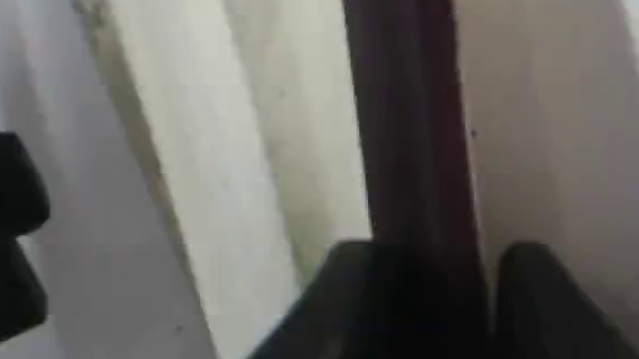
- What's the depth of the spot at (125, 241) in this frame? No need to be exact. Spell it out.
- Twenty-five centimetres
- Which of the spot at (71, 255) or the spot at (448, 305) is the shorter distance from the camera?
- The spot at (448, 305)
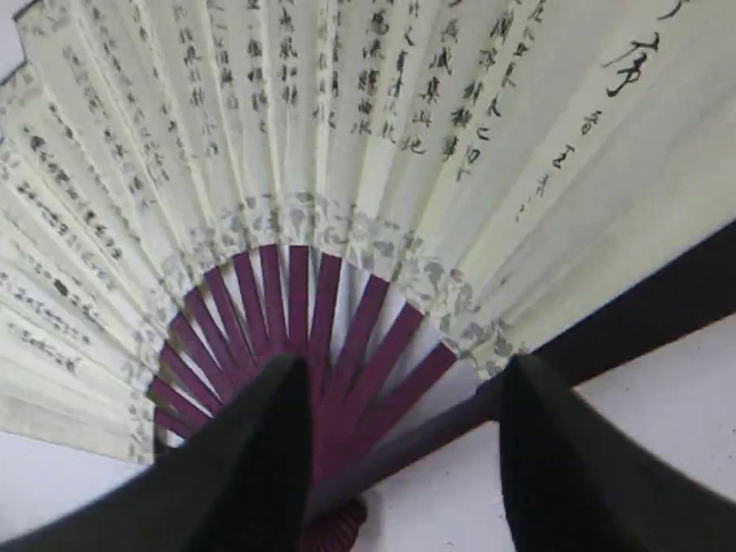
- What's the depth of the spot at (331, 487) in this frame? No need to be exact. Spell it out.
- Twenty-seven centimetres
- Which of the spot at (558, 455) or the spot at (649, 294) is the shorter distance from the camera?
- The spot at (558, 455)
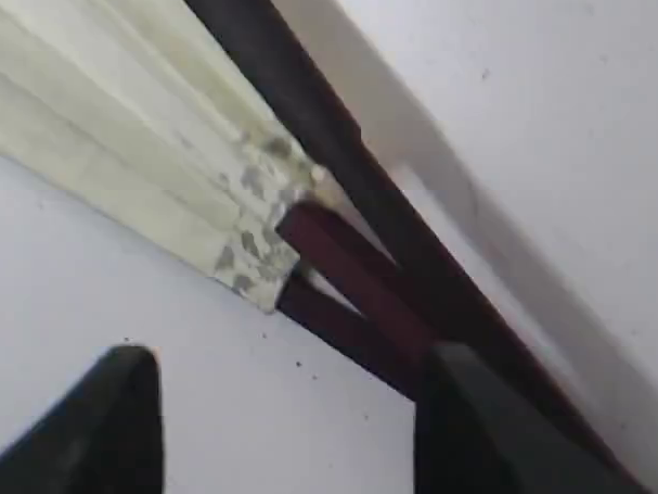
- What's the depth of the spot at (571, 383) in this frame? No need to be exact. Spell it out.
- Twenty-three centimetres
